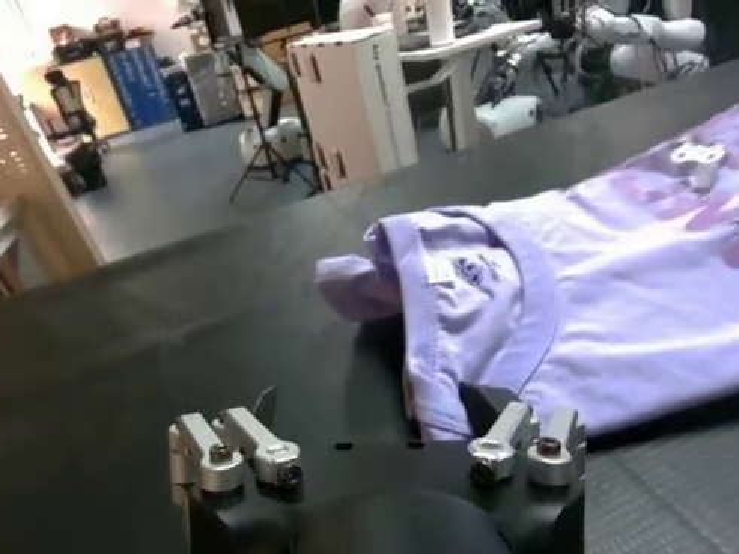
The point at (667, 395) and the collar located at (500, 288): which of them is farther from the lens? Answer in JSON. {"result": "collar located at (500, 288)"}
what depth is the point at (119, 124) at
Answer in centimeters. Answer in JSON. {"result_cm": 615.0}
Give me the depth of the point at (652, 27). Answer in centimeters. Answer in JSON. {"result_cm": 154.3}
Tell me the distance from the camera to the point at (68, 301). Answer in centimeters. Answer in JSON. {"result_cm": 42.7}
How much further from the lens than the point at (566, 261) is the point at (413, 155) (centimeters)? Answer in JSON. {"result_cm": 102.8}
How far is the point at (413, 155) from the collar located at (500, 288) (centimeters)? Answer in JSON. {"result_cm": 108.6}
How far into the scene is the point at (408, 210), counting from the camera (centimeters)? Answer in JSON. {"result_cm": 44.7}
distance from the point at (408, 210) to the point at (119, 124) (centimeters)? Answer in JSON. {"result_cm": 681.7}
